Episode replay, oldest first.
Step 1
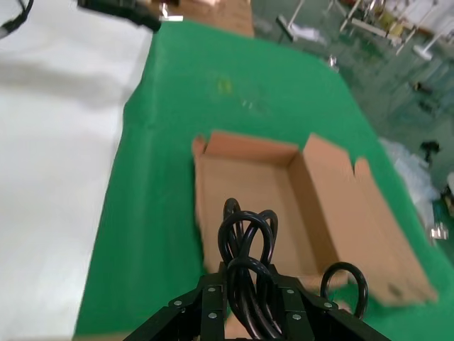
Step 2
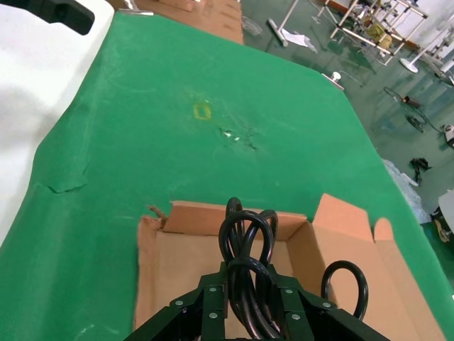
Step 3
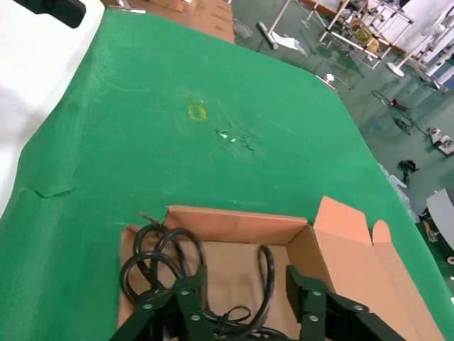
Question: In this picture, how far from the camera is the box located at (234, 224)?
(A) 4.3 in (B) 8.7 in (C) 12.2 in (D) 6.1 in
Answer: C

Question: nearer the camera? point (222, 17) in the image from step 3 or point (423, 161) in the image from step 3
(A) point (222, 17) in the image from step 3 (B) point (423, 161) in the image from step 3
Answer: A

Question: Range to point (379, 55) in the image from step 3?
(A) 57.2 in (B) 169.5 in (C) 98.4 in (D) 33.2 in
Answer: B

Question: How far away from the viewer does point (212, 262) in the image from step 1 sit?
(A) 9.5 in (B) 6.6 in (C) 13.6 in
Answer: C

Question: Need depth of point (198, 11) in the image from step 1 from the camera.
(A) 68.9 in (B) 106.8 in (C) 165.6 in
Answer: A

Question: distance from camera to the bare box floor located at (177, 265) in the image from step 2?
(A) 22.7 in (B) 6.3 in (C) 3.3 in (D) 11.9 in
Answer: D

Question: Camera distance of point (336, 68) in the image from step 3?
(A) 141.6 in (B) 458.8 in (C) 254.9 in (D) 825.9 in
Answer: A

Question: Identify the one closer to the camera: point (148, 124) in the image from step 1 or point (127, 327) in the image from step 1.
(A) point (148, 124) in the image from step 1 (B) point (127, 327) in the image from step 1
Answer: B

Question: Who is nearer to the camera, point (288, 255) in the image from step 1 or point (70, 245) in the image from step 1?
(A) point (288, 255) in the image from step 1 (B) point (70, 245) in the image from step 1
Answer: B

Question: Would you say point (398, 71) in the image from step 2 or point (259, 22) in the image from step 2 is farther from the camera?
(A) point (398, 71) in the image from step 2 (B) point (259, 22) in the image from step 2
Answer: A

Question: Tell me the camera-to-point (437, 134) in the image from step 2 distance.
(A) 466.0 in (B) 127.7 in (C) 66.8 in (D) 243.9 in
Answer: B

